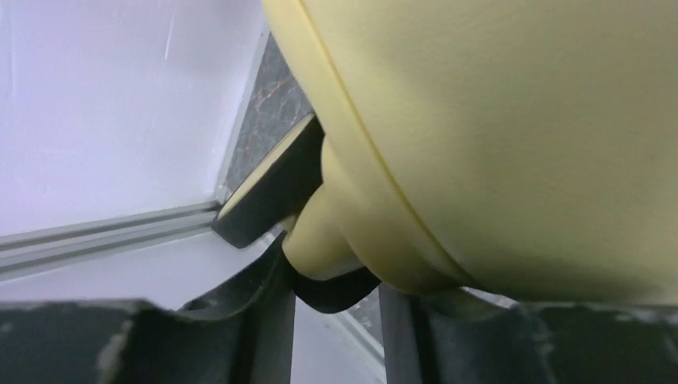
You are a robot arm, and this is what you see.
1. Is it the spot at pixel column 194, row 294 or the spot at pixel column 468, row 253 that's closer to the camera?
The spot at pixel column 468, row 253
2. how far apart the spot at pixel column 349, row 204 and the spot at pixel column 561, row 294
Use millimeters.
45 mm
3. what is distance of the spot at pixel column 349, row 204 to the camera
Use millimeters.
77 mm
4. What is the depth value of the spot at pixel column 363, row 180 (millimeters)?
71 mm
